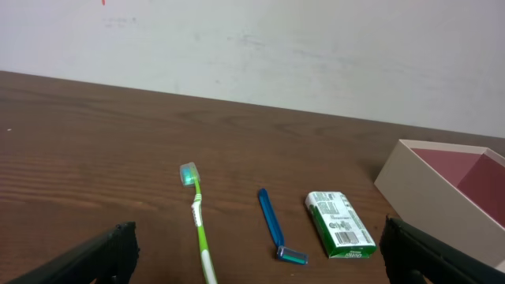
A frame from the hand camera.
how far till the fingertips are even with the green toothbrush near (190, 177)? 21.9cm
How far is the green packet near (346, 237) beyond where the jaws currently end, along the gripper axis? 14.2cm
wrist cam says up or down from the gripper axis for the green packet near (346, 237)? down
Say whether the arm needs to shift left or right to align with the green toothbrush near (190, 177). left
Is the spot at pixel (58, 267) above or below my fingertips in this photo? below
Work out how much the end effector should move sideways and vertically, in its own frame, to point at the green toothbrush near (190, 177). 8.6cm to the left and 12.1cm down
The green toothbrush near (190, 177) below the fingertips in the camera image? no
